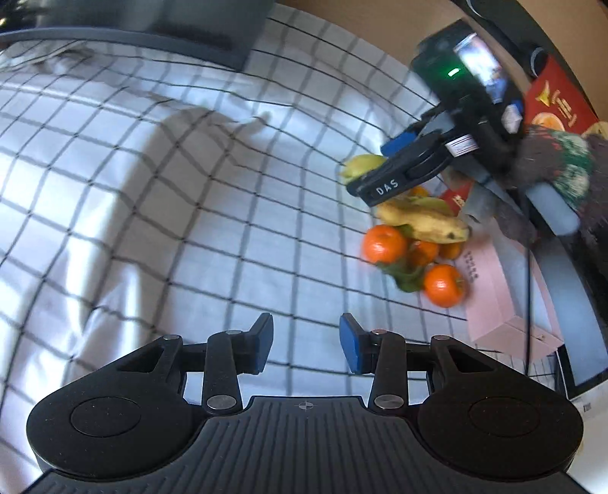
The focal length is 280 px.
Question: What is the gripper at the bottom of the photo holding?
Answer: Nothing

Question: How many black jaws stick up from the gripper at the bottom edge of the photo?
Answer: There are two black jaws.

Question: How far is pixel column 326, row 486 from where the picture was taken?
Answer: 3.7cm

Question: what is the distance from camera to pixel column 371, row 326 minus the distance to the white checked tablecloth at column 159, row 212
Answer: 3.7cm

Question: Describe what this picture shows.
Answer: An open black gripper faces a wrinkled white cloth with a dark grid pattern, while another black robotic device, some orange and yellow fruit and a pink box are at the upper right.

